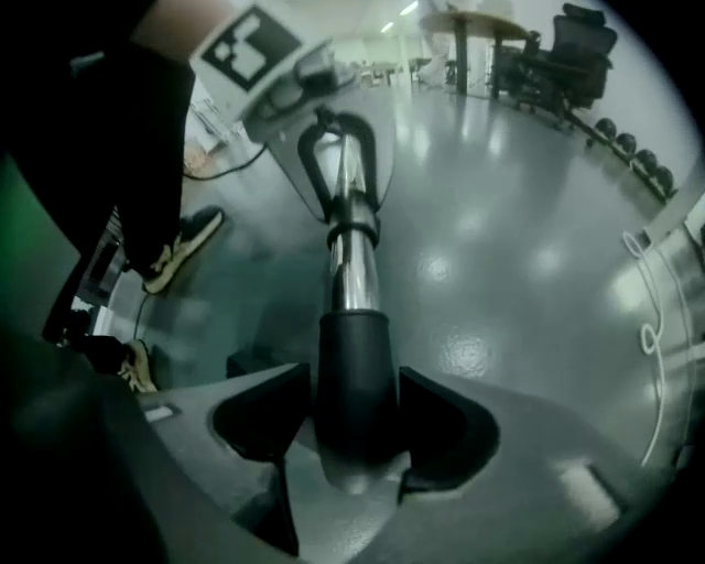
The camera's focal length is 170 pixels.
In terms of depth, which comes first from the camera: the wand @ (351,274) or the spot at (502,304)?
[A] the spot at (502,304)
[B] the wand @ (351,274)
[B] the wand @ (351,274)
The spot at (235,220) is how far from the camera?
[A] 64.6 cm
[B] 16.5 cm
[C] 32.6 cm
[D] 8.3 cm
[C] 32.6 cm
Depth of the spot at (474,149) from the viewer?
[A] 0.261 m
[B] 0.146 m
[A] 0.261 m
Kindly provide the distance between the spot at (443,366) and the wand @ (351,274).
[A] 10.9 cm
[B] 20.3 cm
[A] 10.9 cm
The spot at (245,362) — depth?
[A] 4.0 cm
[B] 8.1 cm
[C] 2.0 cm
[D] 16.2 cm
[D] 16.2 cm
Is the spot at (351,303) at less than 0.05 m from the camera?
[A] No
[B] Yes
[A] No
